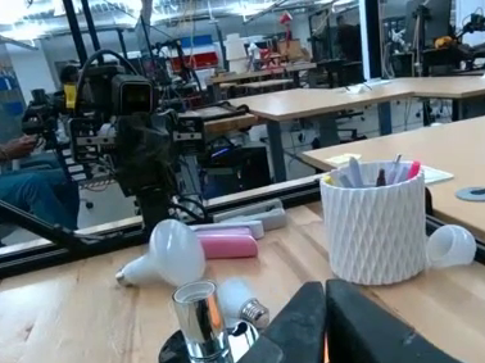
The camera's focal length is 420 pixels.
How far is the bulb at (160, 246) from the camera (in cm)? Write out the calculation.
Physical size ~ 7.4 cm
Edges: (160, 279), (161, 222)
Apparent size = sqrt((161 - 160)**2 + (279 - 222)**2) = 57 px
Distance = focal length * physical size / apparent size = 420 * 7.4 / 57 = 54.5 cm
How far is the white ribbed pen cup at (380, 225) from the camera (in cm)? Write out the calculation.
Physical size ~ 11.1 cm
Edges: (326, 225), (424, 225)
Apparent size = 424 - 326 = 98 px
Distance = focal length * physical size / apparent size = 420 * 11.1 / 98 = 47.6 cm
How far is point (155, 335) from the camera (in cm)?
44.6
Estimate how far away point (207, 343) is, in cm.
37.7
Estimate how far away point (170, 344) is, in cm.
41.1
